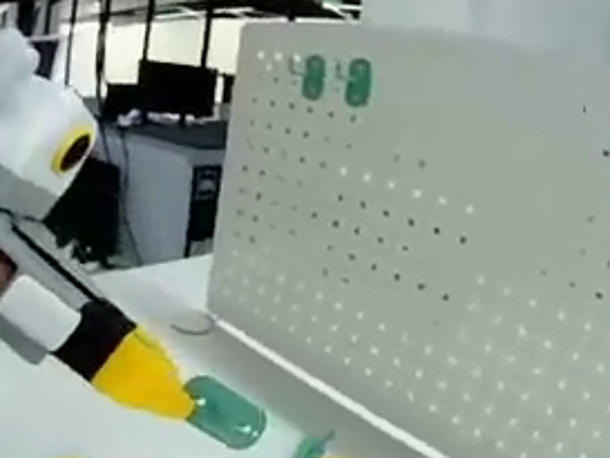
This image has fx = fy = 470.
Please identify which of pixel (x=394, y=195) and pixel (x=497, y=97) is nearest the camera.
Pixel (x=497, y=97) is closer to the camera.
How far does pixel (x=222, y=237) lie from the point of view of this shot, in centimeters? A rough figure will do.
It's 57 cm away.
Is pixel (x=222, y=186) less than 100 cm from the camera? (yes/no)
yes
How far away from the viewer does pixel (x=566, y=313) sit, in centimeters? A rough figure will do.
It's about 34 cm away.
In terms of depth, which comes first from the camera: pixel (x=588, y=264) or pixel (x=83, y=10)?
Pixel (x=588, y=264) is closer.
how far away is pixel (x=394, y=195) from pixel (x=497, y=97)
(Unit: centimeters) A rough figure will do.
The distance is about 13 cm.
So how far is pixel (x=222, y=186) from pixel (x=83, y=10), in centimeters? A rough figure will do.
It comes to 621 cm.
